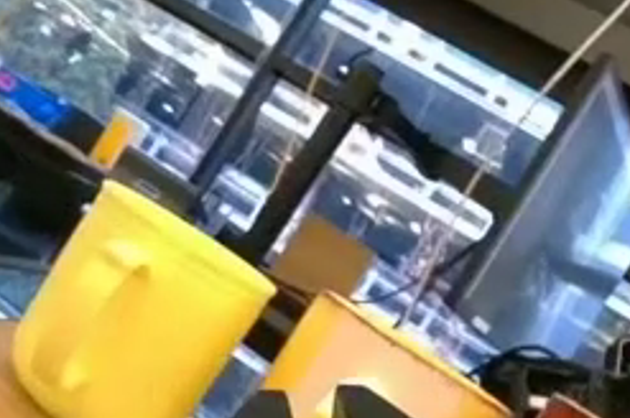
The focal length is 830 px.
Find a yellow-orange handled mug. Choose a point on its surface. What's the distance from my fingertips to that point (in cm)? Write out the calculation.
Where the fingertips would meet: at (298, 417), depth ≈ 11.0 cm
Yellow-orange handled mug: at (149, 302), depth ≈ 30.7 cm
Forward = object depth - fingertip depth = 30.7 - 11.0 = 19.7 cm
Right of the fingertips ≈ -3.7 cm
Down from the fingertips ≈ -0.9 cm
Straight-line distance = √(forward² + right² + down²) = √(19.7² + (-3.7)² + (-0.9)²) = 20.1 cm
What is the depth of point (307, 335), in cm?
30.5
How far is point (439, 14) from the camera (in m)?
3.424
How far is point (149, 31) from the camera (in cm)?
365.0
